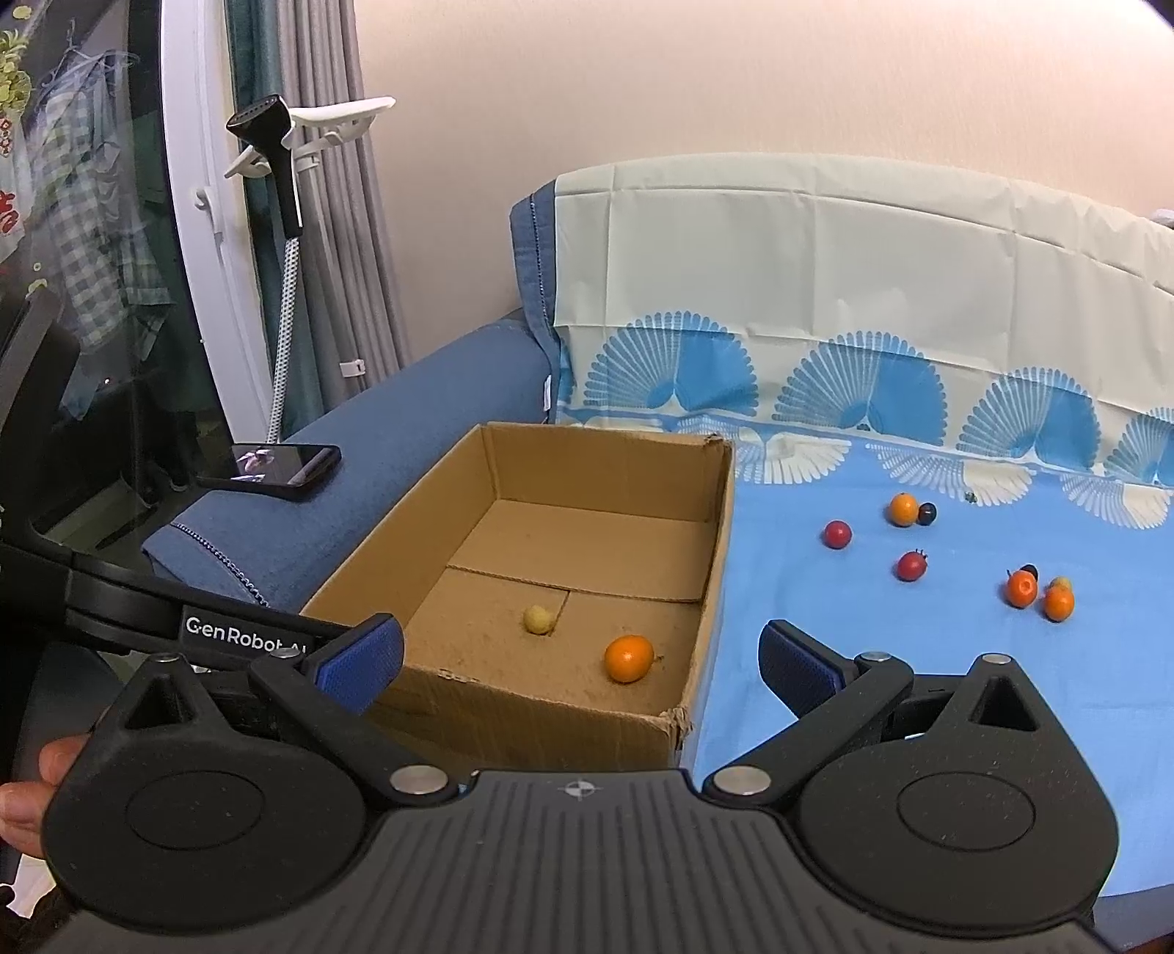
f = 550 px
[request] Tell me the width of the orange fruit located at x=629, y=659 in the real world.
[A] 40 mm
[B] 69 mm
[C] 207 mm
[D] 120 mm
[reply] A
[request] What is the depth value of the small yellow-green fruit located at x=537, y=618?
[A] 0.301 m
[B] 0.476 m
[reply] B
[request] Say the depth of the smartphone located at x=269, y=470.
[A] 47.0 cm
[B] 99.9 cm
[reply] A
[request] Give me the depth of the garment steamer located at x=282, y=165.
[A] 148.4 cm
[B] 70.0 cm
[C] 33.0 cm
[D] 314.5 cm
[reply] B
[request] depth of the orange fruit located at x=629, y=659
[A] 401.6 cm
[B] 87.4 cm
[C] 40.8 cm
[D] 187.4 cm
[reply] C
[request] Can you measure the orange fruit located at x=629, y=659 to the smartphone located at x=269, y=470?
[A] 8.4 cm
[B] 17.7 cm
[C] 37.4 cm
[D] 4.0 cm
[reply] C
